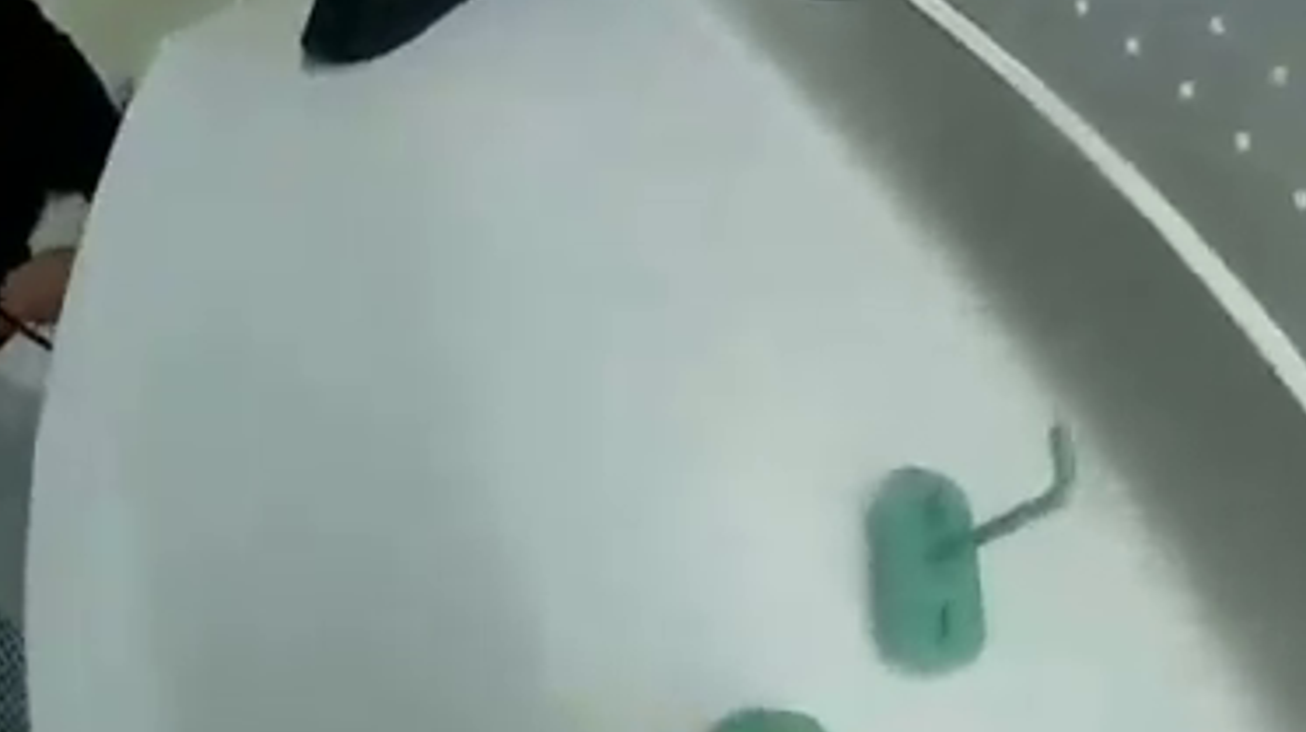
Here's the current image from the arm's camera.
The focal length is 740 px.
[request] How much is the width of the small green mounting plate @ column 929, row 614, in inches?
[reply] 0.9 inches.
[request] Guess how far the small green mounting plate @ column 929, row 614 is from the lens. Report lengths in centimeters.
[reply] 14.5 centimeters.
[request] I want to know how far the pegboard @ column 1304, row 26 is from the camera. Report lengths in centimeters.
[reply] 13.9 centimeters.
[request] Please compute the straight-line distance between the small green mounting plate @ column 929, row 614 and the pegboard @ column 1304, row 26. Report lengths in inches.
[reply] 7.2 inches.
